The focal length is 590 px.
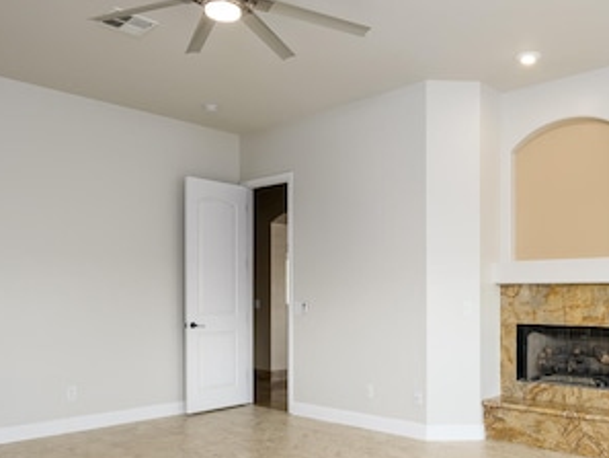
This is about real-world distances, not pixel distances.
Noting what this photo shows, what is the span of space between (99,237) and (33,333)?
1037 millimetres

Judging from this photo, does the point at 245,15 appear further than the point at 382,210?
No

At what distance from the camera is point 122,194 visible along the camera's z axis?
19.8 ft

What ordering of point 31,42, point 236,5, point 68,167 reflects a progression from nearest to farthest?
1. point 236,5
2. point 31,42
3. point 68,167

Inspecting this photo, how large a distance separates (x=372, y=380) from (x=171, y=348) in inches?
86.7

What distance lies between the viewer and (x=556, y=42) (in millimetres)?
4118

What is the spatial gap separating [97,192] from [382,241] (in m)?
2.71

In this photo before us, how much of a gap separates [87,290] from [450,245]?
3347 mm

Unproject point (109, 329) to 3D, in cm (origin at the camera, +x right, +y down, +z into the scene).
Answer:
(-181, 98, 582)

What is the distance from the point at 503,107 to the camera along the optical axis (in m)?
5.19

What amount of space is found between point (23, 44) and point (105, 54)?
532 millimetres

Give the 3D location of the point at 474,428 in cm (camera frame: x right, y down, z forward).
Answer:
(143, 167, 465)

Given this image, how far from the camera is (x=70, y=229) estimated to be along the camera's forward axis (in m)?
5.68

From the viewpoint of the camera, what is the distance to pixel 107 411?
224 inches

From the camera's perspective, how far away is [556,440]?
4200 millimetres

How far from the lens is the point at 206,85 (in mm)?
5312

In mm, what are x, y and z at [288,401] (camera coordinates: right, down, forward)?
(-160, 1903, 6375)

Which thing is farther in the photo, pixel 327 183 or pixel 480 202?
pixel 327 183

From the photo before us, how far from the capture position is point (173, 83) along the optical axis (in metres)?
5.32

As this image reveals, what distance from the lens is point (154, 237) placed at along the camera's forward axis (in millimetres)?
6215

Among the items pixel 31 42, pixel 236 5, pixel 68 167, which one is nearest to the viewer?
pixel 236 5

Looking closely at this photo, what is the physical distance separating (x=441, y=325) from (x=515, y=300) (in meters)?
0.70

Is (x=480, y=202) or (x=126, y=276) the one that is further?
(x=126, y=276)
